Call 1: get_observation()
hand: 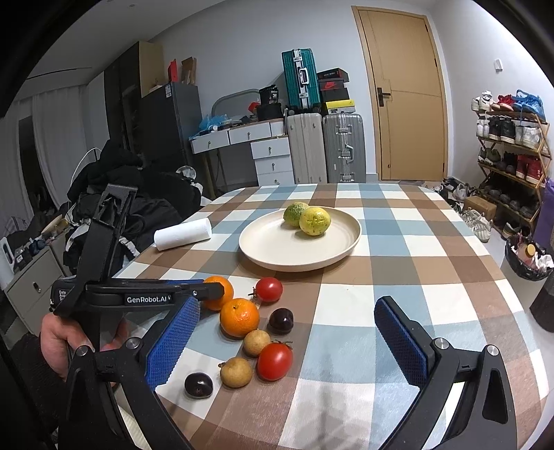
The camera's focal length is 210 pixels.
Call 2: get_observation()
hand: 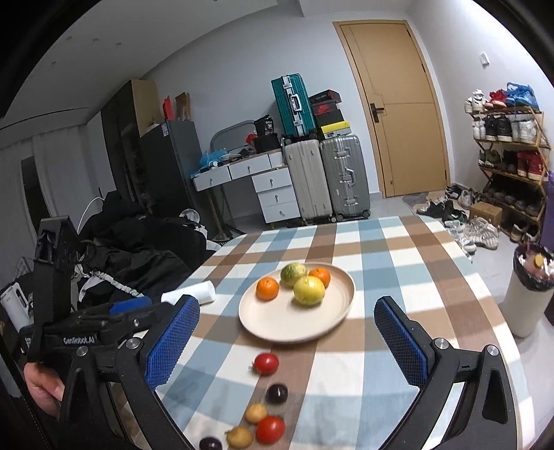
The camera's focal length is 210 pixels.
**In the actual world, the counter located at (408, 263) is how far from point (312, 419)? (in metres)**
0.34

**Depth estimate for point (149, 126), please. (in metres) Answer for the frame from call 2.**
2.07

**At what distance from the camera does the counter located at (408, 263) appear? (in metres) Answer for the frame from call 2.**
0.39

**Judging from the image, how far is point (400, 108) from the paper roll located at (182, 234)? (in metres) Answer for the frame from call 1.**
2.52

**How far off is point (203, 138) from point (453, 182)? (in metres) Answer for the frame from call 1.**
2.74

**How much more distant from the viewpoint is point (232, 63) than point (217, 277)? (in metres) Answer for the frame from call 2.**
1.33

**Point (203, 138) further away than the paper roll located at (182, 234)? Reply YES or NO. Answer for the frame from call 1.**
YES

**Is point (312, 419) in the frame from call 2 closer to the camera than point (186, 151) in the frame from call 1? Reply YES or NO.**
YES

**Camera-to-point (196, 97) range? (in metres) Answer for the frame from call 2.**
2.13

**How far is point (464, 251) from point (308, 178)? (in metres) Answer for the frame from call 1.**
1.82

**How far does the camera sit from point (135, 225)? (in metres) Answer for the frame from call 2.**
0.75

